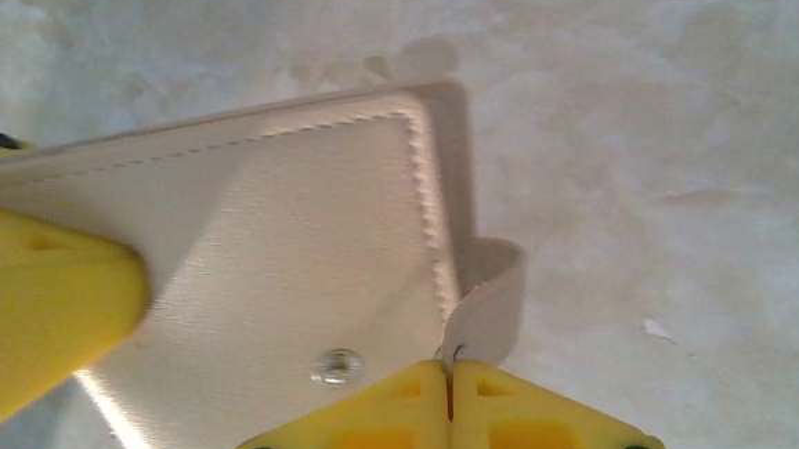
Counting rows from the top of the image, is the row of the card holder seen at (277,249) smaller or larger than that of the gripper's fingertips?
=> Smaller.
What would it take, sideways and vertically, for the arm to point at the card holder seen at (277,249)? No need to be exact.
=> Left by 29 millimeters, then up by 21 millimeters.
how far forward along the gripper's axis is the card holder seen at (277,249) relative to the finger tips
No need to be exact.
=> 11 millimeters.
